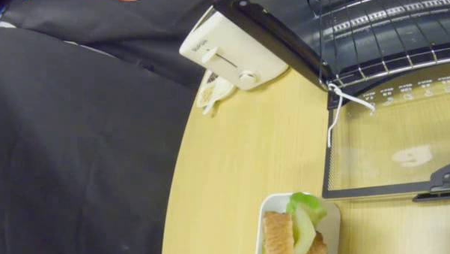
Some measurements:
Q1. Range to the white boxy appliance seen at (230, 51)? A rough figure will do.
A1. 0.35 metres.

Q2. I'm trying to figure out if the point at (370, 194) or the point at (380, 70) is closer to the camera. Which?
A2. The point at (370, 194).

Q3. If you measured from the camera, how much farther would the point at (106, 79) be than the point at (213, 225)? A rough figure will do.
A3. 0.45 metres.

